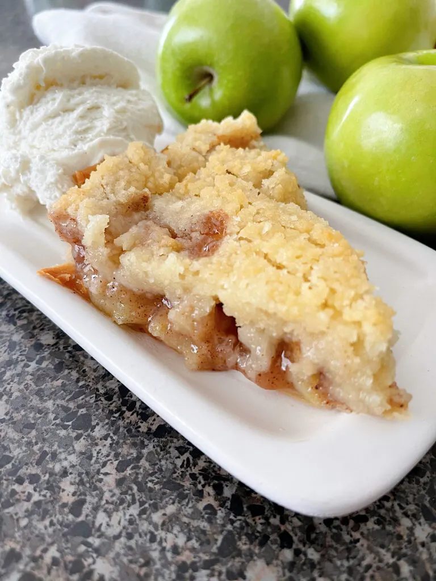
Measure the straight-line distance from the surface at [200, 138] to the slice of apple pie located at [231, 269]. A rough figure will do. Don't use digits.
seventy-four millimetres
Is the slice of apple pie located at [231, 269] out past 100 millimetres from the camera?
yes
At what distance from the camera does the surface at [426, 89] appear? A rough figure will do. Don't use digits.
two hundred seventy-seven millimetres
